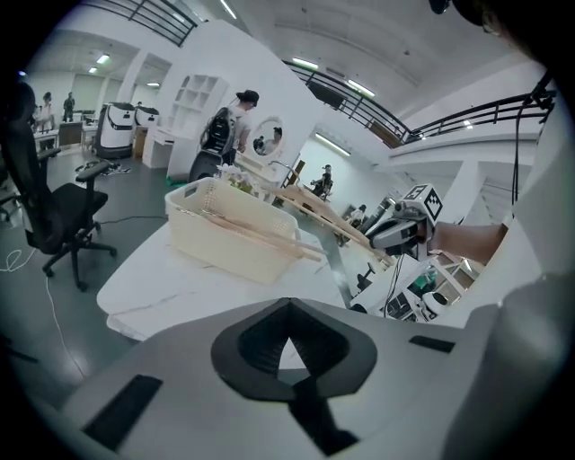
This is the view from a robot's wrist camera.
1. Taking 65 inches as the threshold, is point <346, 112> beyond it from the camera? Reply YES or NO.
YES
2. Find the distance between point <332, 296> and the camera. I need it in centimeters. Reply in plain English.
From the viewpoint of this photo, point <332, 296> is 49.5 centimeters away.
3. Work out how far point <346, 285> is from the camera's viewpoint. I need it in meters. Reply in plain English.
The range from the camera to point <346, 285> is 2.070 meters.
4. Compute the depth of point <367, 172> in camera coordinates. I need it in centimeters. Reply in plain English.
Seen from the camera, point <367, 172> lies at a depth of 375.4 centimeters.
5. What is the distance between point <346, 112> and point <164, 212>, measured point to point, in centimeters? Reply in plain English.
Measured in 3D, the distance from point <346, 112> to point <164, 212> is 433.5 centimeters.
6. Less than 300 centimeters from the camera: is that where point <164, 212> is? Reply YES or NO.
YES
